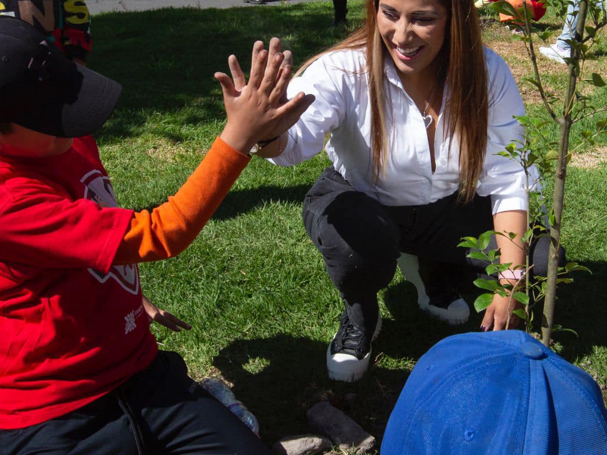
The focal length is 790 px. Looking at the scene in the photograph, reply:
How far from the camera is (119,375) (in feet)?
7.82

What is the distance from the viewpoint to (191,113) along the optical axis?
5540 millimetres

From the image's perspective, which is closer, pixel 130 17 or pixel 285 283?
pixel 285 283

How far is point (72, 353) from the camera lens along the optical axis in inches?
89.3

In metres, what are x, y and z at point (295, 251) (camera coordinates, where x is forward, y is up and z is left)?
(3.87, -0.12, 0.04)

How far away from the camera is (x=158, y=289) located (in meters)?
3.58

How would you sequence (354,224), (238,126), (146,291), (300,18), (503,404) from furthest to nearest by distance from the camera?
(300,18), (146,291), (354,224), (238,126), (503,404)

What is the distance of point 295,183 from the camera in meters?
4.60

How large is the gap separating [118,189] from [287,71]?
8.62ft

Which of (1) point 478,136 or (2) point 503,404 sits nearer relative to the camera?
(2) point 503,404

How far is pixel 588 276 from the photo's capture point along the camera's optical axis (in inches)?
143

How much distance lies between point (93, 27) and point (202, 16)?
1033 mm

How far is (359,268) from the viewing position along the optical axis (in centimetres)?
282

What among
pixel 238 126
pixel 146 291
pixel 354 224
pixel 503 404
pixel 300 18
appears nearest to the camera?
pixel 503 404

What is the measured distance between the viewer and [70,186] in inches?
90.1

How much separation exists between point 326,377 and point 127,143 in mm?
2624

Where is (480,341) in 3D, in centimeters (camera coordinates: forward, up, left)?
(121, -18, -27)

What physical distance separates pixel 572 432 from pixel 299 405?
1.90 m

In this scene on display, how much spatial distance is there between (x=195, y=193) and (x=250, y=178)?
8.64ft

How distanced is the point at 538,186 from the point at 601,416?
75.1 inches

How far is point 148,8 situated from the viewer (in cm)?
912

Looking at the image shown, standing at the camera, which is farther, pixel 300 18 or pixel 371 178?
pixel 300 18

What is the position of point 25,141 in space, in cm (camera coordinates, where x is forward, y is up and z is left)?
(212, 22, 72)
